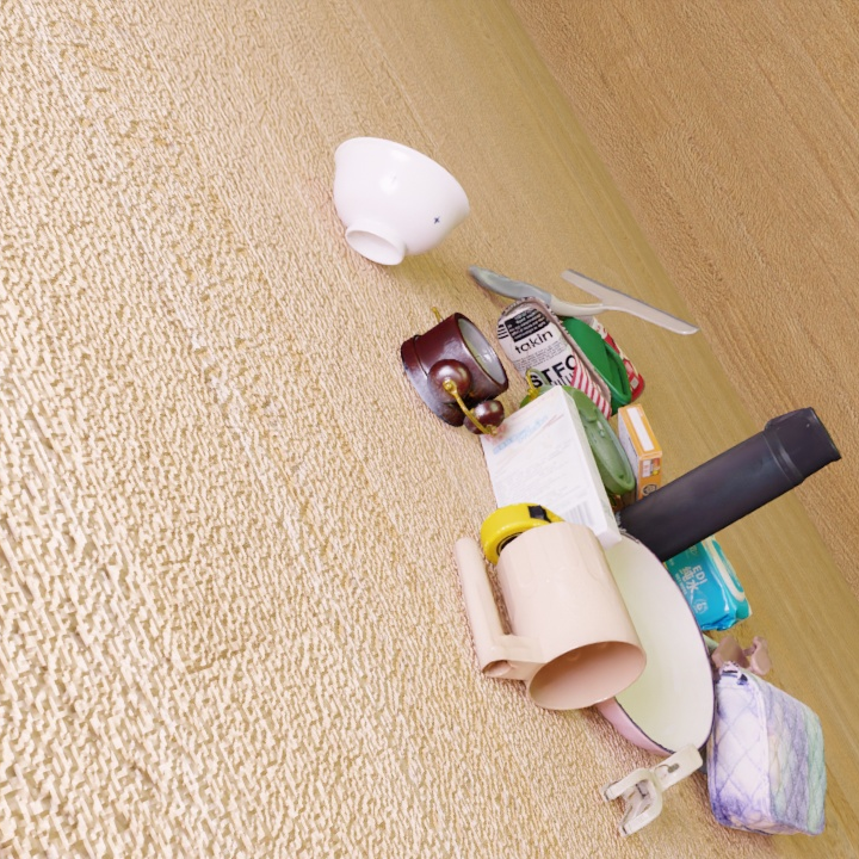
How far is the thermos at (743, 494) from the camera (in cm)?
109.2
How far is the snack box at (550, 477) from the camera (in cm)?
87.4
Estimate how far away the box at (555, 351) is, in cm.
116.8
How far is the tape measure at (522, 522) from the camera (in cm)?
80.1
